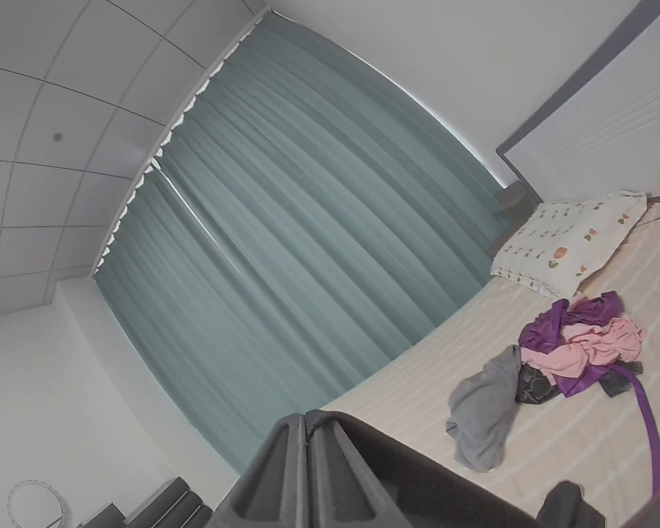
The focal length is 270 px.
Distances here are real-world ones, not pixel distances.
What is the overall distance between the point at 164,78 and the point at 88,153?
83.6cm

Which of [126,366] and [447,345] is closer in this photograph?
[447,345]

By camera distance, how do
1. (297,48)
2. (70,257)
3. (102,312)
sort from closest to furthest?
(297,48)
(70,257)
(102,312)

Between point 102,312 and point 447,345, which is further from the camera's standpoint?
point 102,312

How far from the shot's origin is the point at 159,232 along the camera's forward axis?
2096 mm

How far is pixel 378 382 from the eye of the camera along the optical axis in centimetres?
127.3

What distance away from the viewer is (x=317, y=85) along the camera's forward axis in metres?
1.686

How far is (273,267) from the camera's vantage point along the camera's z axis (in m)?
1.867

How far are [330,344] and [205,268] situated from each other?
1153mm

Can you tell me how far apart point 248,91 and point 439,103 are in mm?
1382

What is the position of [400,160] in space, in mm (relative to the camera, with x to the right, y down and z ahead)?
(453, -654, 1630)

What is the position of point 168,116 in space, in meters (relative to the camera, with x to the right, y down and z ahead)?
(-1.352, -1.305, 1.886)

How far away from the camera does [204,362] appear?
2.085m

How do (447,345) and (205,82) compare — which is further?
(205,82)

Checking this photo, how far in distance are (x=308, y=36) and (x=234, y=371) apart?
2729 mm

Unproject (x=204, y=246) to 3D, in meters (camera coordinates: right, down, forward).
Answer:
(-1.001, -0.149, 1.987)

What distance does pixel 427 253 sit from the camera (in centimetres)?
164.2

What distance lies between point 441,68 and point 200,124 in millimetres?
1818

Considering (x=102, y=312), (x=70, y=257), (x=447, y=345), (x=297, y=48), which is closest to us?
(x=447, y=345)

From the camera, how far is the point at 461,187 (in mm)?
1568

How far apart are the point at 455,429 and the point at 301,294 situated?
138.2 cm

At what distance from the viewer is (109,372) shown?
1900 millimetres

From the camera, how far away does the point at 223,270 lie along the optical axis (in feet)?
6.445
